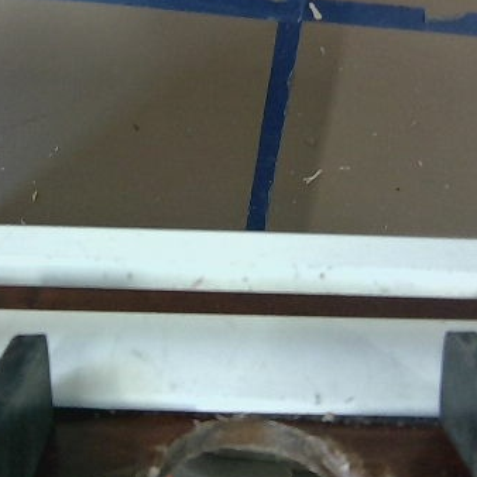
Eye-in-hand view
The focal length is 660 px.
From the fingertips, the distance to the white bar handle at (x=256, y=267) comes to 2.5 centimetres.
